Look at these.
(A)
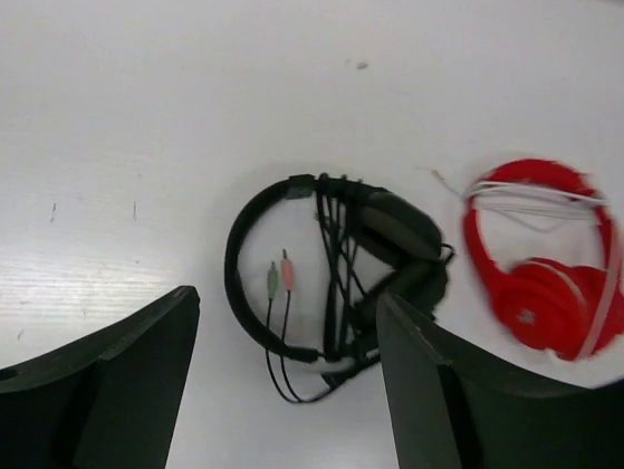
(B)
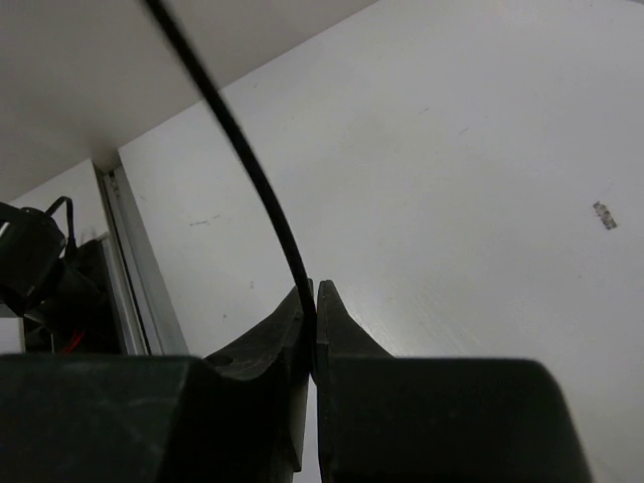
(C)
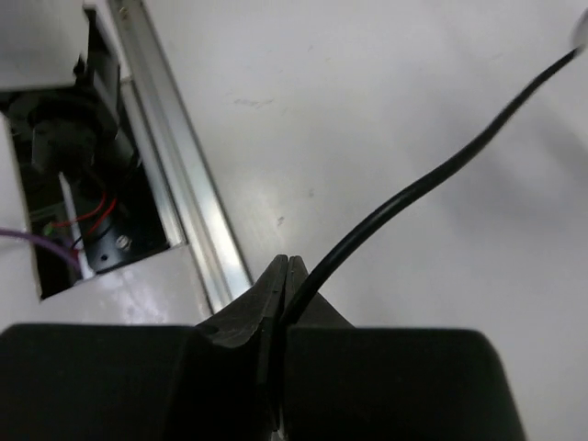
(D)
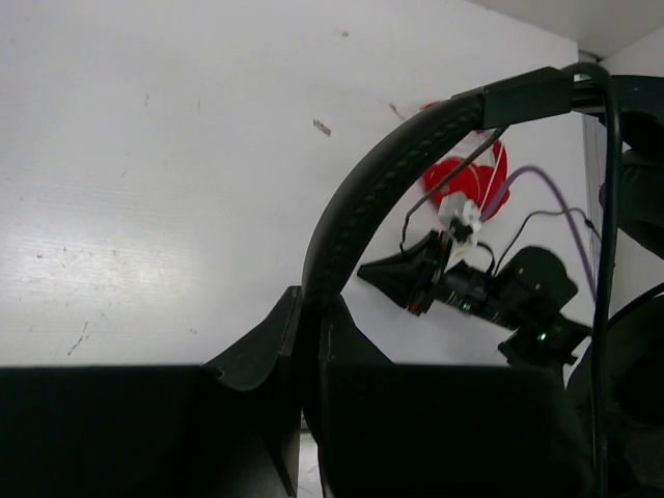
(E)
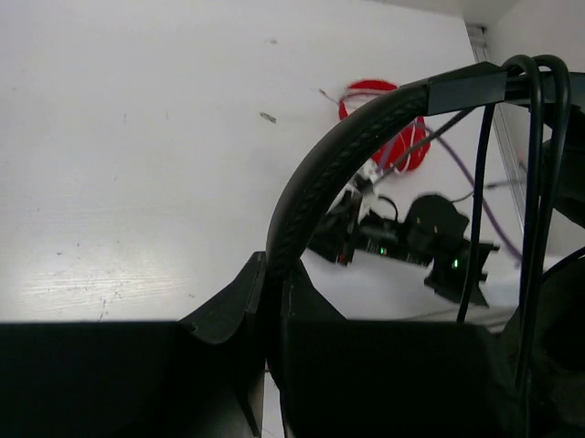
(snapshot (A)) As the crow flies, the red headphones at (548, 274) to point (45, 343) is 438 millimeters.
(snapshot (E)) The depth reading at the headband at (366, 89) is 705 millimeters.
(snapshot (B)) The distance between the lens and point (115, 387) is 32 millimeters.
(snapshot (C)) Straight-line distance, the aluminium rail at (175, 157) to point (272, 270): 284 millimeters.
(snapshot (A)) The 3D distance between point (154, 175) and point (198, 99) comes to 82 millimeters.
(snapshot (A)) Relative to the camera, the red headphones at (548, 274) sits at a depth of 402 millimeters.
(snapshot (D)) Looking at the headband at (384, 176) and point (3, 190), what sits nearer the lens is the headband at (384, 176).
